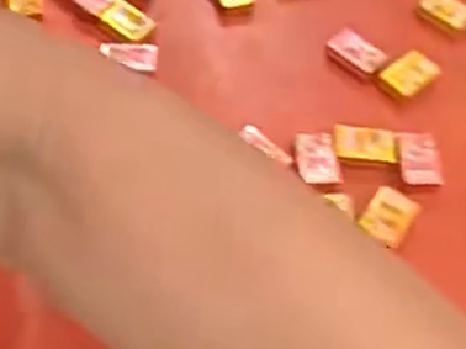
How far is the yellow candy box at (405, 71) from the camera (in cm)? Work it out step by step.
Opposite edges: (387, 91), (428, 57)
True span ≈ 2.5 cm
Apparent span = √((428 − 387)² + (91 − 57)²) = 53 px
Focal length ≈ 860 px
Depth = focal length × true span / apparent span = 860 × 2.5 / 53 = 40.6 cm
